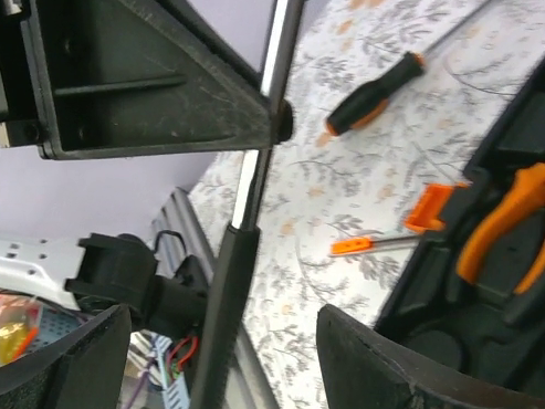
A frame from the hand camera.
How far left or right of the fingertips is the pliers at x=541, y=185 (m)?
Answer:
Right by 0.176 m.
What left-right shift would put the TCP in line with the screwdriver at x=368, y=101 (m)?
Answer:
Right by 0.131 m.
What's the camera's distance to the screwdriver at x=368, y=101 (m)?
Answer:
Approx. 0.391 m.
